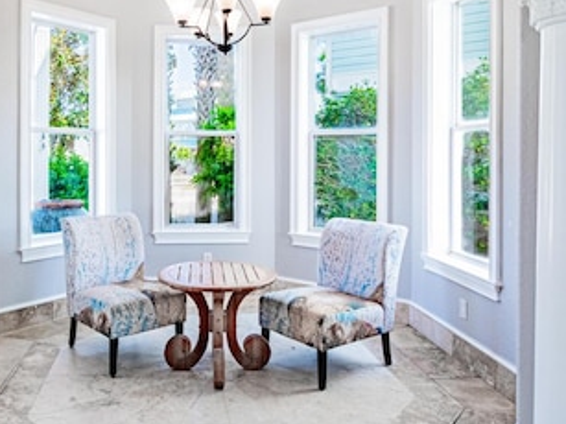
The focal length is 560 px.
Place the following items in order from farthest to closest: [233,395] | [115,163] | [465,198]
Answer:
[115,163] → [465,198] → [233,395]

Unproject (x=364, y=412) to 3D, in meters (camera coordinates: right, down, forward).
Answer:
(0.40, 1.01, 2.93)

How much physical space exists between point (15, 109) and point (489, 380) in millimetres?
3576

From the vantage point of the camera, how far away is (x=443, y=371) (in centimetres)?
350

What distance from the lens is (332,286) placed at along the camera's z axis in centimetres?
375

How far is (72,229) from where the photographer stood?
3575 mm

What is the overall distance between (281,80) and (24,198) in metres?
2.29

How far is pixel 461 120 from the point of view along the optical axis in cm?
383

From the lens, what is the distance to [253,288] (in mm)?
3209

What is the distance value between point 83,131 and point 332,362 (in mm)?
2647

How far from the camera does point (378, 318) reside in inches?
134

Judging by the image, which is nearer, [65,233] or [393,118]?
[65,233]

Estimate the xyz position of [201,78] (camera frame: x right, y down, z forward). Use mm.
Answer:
(-731, -1188, 4915)

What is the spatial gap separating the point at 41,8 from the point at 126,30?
77cm

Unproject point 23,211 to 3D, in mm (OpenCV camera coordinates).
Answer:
(-1920, -7, 4013)

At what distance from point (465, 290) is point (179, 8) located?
2454mm

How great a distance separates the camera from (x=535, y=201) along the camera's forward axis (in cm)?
224

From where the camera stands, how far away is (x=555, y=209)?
1967mm

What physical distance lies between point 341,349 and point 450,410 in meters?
0.99

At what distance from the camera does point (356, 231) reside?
3681mm

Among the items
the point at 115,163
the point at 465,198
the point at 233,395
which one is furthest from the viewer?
the point at 115,163

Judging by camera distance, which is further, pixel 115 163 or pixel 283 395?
pixel 115 163
